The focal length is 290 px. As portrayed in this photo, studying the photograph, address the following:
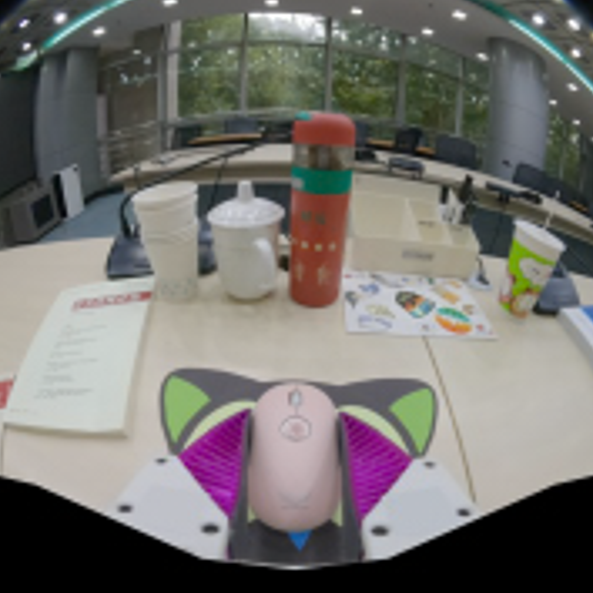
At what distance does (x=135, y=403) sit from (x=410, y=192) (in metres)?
0.513

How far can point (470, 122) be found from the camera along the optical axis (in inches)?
154.28

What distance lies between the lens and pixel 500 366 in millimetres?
275

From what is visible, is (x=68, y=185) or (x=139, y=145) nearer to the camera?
(x=68, y=185)

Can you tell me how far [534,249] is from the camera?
0.280 meters

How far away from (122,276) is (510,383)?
0.549m

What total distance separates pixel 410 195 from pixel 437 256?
127 mm

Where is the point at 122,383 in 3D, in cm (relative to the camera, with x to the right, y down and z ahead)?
(-16.5, 8.1, 23.3)

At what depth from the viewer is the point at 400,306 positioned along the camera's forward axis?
0.364 meters

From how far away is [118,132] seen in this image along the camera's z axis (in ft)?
12.355

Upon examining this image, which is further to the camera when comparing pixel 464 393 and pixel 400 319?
pixel 400 319

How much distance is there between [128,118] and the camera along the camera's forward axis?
12.011 feet

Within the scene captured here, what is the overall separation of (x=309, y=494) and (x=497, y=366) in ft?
0.927

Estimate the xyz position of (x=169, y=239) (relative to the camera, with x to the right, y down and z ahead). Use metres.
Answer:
(-0.145, -0.066, 0.309)

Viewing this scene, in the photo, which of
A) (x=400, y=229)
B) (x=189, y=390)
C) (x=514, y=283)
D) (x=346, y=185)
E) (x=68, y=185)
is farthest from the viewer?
(x=68, y=185)

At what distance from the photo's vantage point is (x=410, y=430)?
0.713 ft

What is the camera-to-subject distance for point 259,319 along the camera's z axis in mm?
337

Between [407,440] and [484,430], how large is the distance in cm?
8.3

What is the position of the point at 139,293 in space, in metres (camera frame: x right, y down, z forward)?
(-0.213, -0.006, 0.357)

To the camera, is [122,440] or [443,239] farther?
[443,239]

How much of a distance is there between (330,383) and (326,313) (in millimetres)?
107

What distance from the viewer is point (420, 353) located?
297mm

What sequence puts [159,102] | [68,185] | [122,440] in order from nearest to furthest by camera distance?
1. [122,440]
2. [68,185]
3. [159,102]
